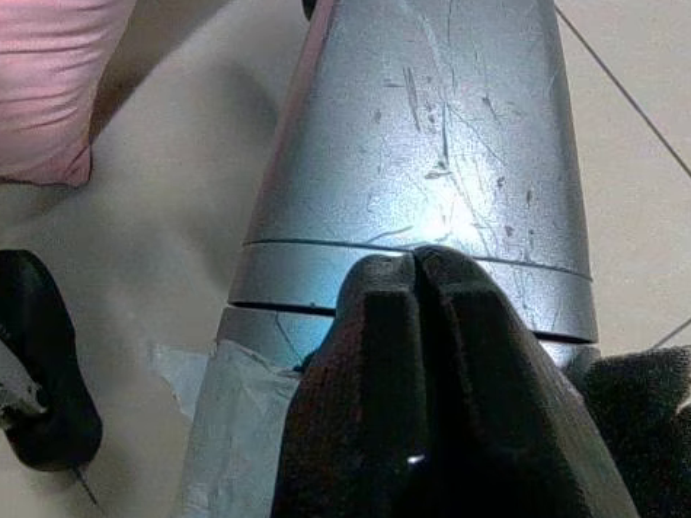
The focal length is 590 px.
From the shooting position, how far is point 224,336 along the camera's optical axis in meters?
0.11

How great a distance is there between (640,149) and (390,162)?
19.12 inches

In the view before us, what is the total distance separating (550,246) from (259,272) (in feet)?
0.19

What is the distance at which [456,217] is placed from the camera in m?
0.12

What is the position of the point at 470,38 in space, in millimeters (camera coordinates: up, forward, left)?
(51, 133, -29)

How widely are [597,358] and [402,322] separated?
58mm

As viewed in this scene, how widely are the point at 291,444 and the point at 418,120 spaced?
0.08 metres

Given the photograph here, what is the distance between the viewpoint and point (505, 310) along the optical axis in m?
0.07

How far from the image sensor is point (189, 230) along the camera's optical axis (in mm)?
547

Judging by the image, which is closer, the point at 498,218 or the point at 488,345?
the point at 488,345

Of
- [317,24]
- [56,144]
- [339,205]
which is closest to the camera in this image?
[339,205]

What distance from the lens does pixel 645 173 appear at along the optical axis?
52.0 cm

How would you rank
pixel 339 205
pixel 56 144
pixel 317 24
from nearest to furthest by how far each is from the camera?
pixel 339 205
pixel 317 24
pixel 56 144

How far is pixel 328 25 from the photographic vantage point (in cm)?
13.3

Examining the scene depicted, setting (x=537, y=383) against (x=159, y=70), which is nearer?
(x=537, y=383)

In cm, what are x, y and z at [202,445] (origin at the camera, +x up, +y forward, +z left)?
(-3.1, 10.1, 2.4)

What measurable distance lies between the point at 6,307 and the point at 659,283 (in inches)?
22.81

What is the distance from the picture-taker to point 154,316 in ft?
1.80

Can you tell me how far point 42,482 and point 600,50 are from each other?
0.64 m

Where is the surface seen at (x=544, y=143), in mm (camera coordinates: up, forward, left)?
(25, 126, -44)

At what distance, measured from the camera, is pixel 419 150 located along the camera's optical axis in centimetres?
12.0

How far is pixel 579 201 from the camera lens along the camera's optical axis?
125mm

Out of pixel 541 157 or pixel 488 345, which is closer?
pixel 488 345
